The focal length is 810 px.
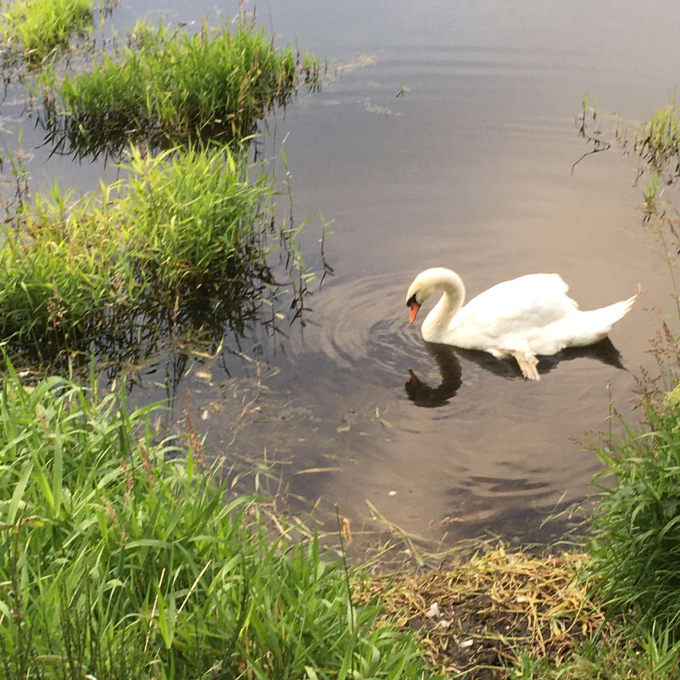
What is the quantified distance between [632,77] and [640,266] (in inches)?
153

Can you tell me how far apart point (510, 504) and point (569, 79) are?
661 centimetres

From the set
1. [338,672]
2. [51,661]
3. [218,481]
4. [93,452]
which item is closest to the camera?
[51,661]

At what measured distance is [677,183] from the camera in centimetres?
716

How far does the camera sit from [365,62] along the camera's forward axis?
10156mm

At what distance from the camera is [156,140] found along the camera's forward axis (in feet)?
26.7

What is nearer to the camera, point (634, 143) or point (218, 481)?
point (218, 481)

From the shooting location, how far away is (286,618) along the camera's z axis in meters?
2.52

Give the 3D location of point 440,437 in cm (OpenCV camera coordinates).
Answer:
(59, 57, 480)

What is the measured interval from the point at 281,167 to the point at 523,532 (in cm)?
477

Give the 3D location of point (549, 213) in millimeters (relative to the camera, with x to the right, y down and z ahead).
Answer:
(1800, -1089, 7000)

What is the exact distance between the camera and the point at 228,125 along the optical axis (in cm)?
823

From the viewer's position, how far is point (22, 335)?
521cm

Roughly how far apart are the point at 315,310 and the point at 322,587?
3.34 m

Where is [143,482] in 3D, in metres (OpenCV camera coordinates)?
(-0.77, 0.56, 3.18)

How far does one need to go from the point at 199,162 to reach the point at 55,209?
3.65ft

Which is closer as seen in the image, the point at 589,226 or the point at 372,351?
the point at 372,351

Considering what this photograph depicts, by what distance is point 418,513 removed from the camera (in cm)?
419

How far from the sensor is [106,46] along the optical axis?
10.3 m

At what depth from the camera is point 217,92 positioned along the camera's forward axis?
8172 mm

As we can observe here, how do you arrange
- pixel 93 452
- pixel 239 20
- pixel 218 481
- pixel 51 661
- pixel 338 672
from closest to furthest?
pixel 51 661, pixel 338 672, pixel 93 452, pixel 218 481, pixel 239 20

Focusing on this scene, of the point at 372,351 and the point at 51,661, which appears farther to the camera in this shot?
the point at 372,351

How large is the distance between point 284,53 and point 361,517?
667 centimetres
